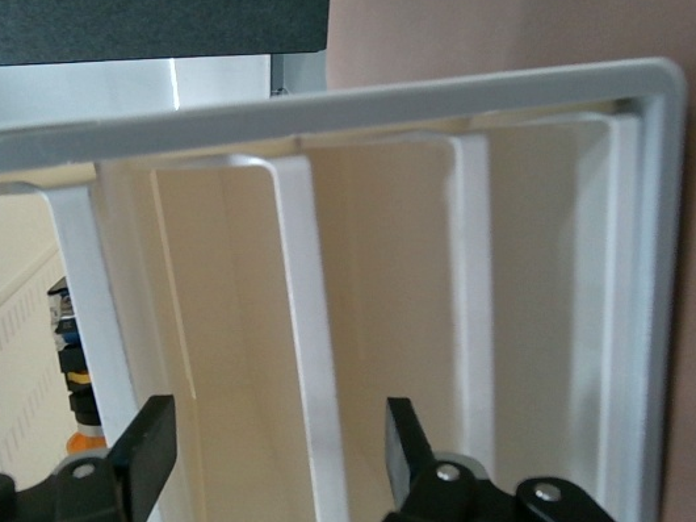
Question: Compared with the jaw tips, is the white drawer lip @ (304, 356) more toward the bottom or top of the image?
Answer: top

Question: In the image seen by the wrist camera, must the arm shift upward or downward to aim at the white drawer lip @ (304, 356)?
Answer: up

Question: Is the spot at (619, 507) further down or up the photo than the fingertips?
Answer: down

